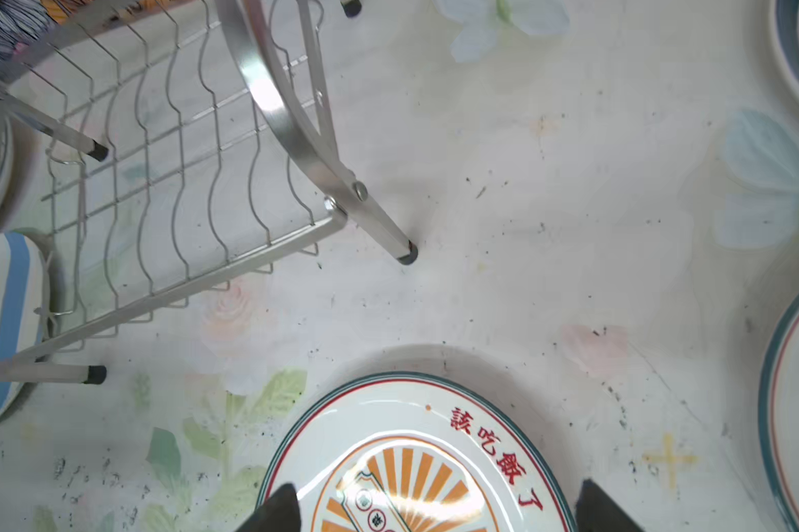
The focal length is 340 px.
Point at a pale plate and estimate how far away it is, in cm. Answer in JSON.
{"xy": [434, 504], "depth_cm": 21.8}
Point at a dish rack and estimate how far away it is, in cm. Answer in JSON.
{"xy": [161, 101], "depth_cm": 36.3}
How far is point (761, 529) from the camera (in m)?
0.176
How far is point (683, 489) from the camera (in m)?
0.187
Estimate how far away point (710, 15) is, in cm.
22.8
